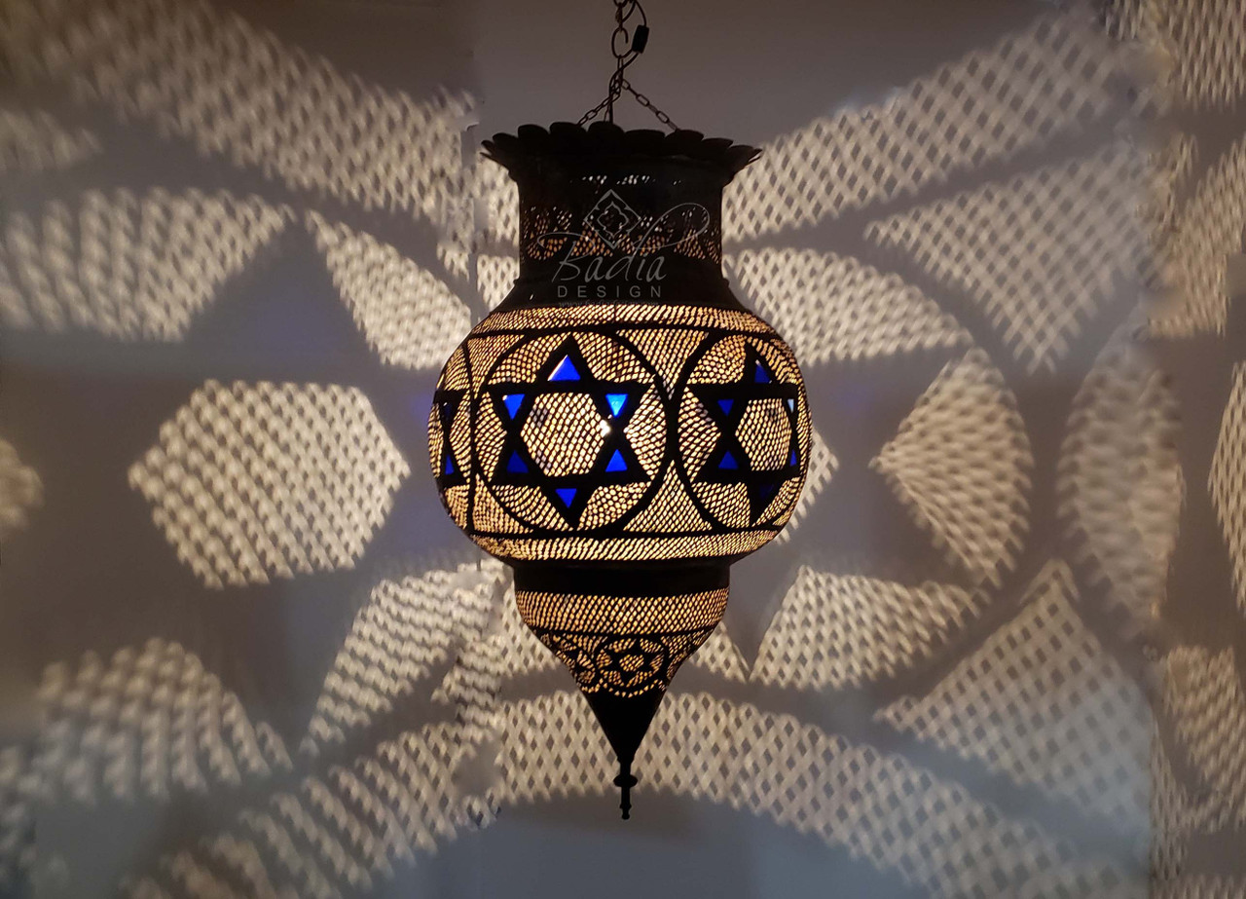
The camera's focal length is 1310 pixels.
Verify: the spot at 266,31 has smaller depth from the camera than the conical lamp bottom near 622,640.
no

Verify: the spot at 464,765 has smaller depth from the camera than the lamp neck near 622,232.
no

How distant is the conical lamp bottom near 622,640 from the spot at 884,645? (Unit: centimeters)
51.2 cm

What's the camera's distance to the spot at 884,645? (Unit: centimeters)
143.6 cm

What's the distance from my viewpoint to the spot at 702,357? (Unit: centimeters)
97.1 cm

